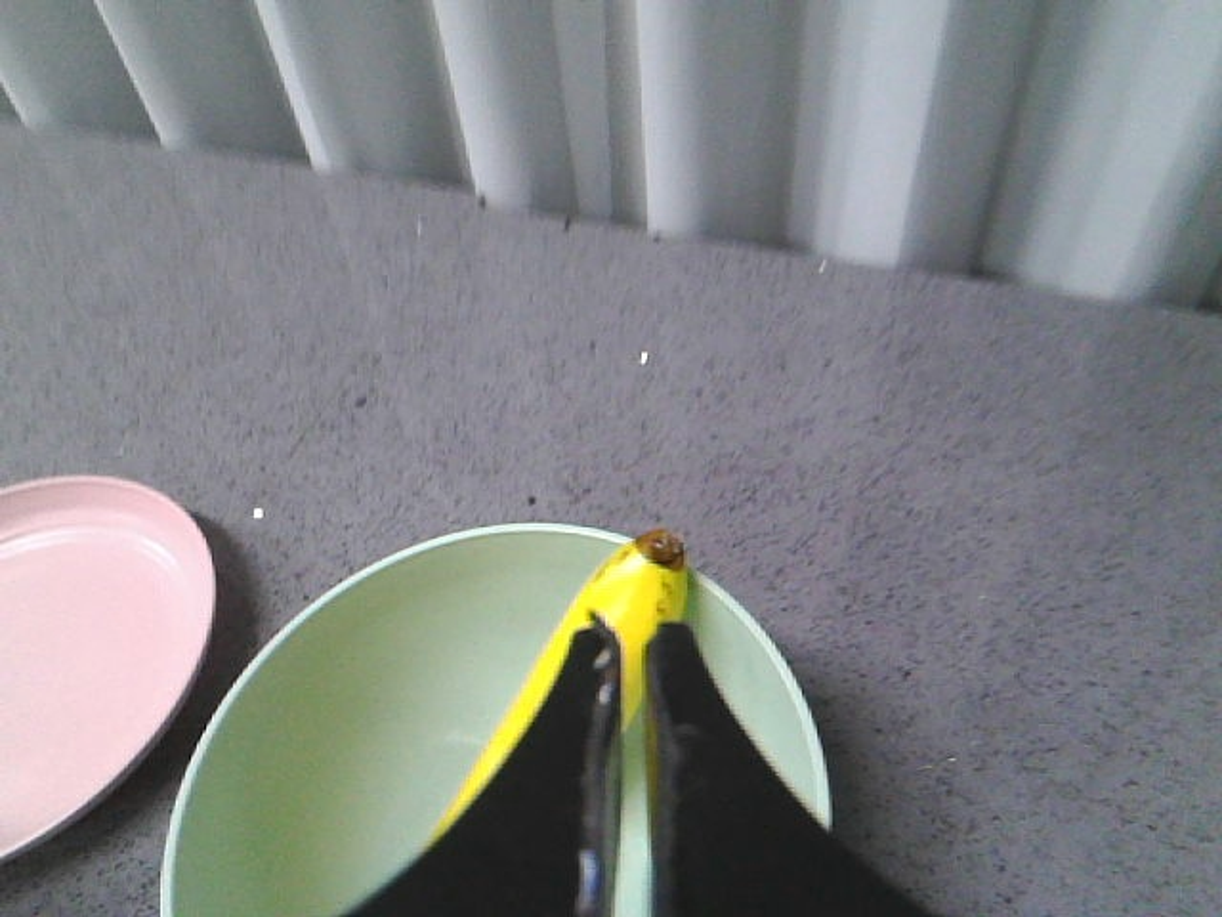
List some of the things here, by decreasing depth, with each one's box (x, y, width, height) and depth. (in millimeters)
1. pink plate: [0, 478, 214, 384]; 444 mm
2. light green bowl: [160, 523, 671, 394]; 333 mm

